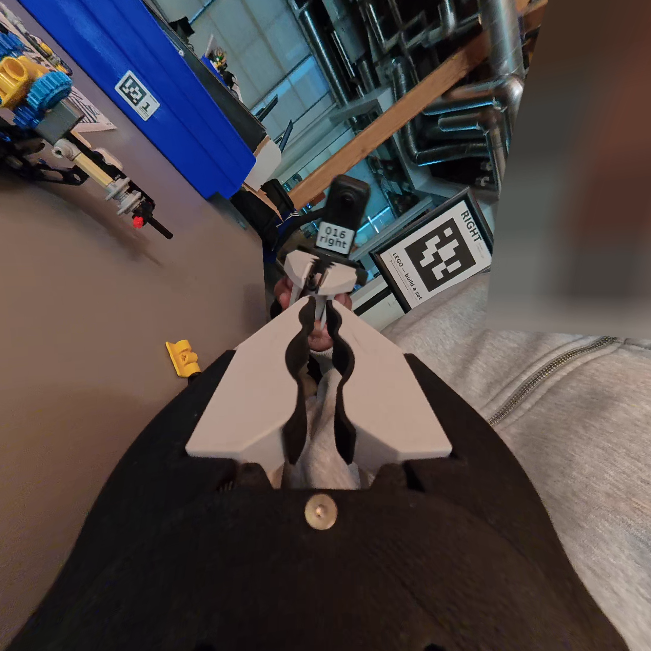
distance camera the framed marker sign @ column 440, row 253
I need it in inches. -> 30.8 in
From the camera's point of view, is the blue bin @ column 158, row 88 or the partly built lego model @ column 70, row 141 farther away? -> the blue bin
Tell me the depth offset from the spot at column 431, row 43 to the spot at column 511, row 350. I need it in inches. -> -86.5 in
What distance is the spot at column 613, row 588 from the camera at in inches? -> 4.9 in
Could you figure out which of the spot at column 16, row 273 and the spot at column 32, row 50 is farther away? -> the spot at column 32, row 50
